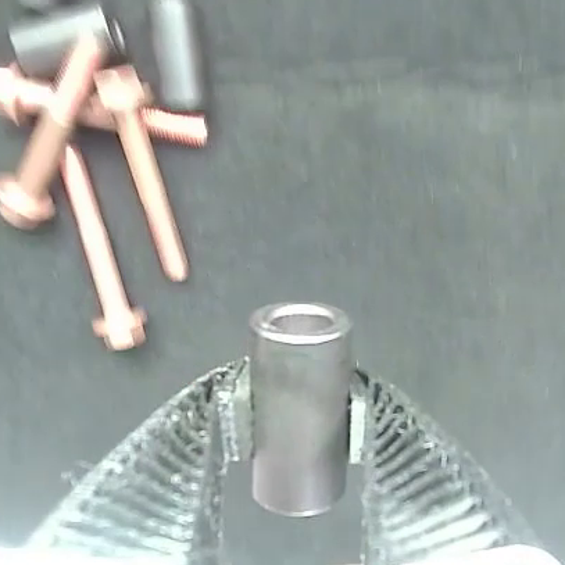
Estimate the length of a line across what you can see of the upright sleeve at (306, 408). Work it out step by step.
Actual size: about 1.8 cm
Opposite edges: (253, 410), (350, 408)
Apparent size = sqrt((350 - 253)^2 + (410 - 408)^2) = 97 px
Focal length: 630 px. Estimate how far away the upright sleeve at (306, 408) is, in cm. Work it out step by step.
Depth = focal length * actual size / apparent size = 630 * 1.8 / 97 = 11.7 cm
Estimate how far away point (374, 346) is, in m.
0.258
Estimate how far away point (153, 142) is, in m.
0.243
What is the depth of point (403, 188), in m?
0.243
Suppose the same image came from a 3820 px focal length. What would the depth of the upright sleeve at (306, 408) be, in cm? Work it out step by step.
Depth = focal length * actual size / apparent size = 3820 * 1.8 / 97 = 70.9 cm
